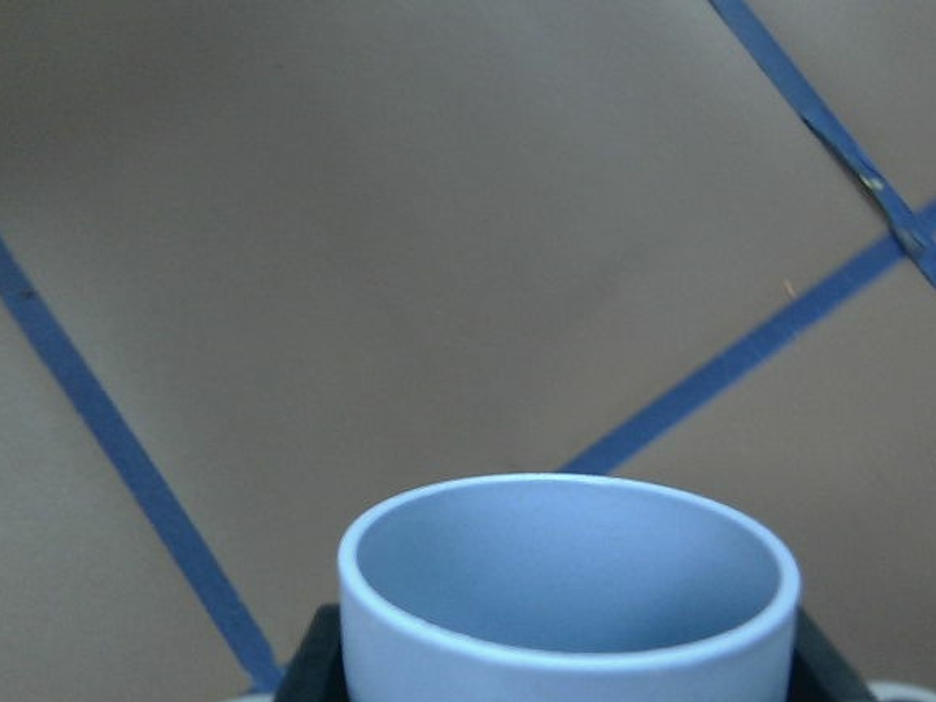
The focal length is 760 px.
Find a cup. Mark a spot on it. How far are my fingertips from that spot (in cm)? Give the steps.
Where the fingertips would meet: pixel (552, 629), depth ~ 16.0 cm
Cup: pixel (522, 607), depth ~ 17.3 cm
Forward = object depth - fingertip depth = 17.3 - 16.0 = 1.3 cm
Right of the fingertips ~ -0.6 cm
Down from the fingertips ~ 0.0 cm
Total distance = sqrt(forward**2 + right**2 + down**2) = sqrt(1.3**2 + (-0.6)**2 + 0.0**2) = 1.4 cm
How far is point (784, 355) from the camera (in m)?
0.24
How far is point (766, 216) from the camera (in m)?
0.24
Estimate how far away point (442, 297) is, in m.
0.24
